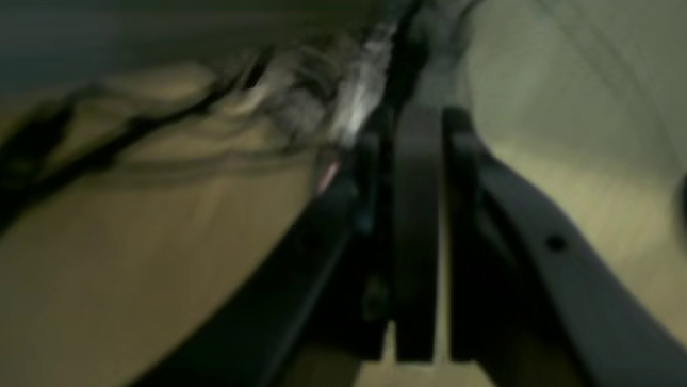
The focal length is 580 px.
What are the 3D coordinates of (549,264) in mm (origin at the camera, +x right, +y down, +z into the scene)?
(27, 9, 72)

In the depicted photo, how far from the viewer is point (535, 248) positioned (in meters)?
0.075

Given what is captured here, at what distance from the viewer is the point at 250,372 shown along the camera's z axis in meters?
0.062

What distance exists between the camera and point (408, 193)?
0.092 metres

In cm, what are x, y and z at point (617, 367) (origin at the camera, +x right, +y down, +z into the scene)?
(2.8, 1.8, 5.7)

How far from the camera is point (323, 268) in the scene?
7.8cm

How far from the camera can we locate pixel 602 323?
0.206 ft

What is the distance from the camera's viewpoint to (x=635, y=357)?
0.191 ft

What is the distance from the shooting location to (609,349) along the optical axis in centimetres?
5.9

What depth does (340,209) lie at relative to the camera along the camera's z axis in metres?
0.090

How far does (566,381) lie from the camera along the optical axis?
62 millimetres
